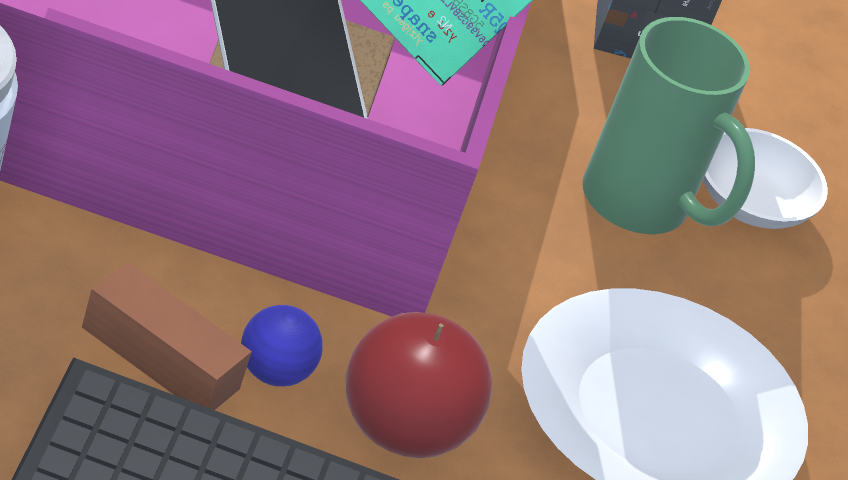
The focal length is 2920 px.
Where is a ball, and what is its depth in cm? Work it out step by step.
Location: (282, 345)
Endpoints: (273, 306), (292, 384)
Apparent span = √((292 - 273)² + (384 - 306)²) = 80 px
Physical span ≈ 4.2 cm
Distance = focal length · physical span / apparent span = 2920 · 4.2 / 80 = 153.3 cm
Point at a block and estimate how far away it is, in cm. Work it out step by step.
Location: (165, 338)
Endpoints: (93, 287), (236, 390)
Apparent span = √((236 - 93)² + (390 - 287)²) = 176 px
Physical span ≈ 9.2 cm
Distance = focal length · physical span / apparent span = 2920 · 9.2 / 176 = 152.6 cm
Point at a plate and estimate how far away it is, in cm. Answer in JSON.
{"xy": [661, 391], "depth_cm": 160.5}
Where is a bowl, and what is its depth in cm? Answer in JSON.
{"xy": [776, 181], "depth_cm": 175.8}
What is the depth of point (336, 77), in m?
1.62
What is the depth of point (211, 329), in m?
1.51
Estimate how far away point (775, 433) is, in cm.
159.4
